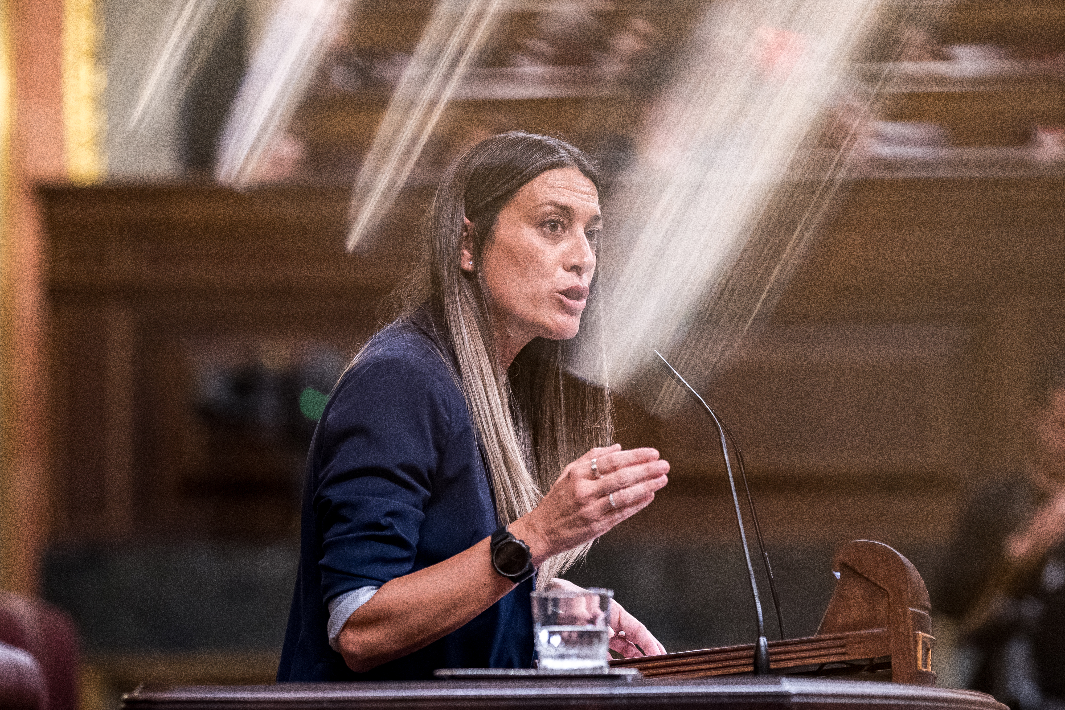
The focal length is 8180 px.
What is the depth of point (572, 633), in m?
8.078
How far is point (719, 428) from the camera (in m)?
8.153
